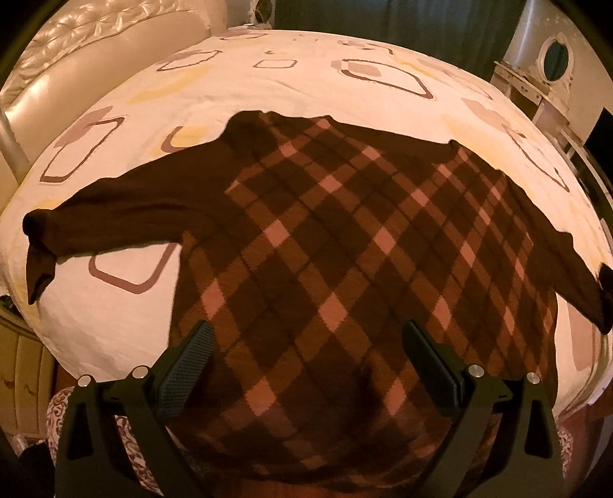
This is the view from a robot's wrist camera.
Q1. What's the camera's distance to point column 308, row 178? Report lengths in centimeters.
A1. approximately 20.6cm

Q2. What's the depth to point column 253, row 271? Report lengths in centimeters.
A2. approximately 15.7cm

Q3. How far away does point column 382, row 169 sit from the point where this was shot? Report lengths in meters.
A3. approximately 0.219m

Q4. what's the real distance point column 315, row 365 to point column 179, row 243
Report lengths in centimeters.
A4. approximately 14.0cm

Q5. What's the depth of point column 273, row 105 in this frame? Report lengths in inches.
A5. approximately 11.6in

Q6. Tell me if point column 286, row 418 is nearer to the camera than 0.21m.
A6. yes

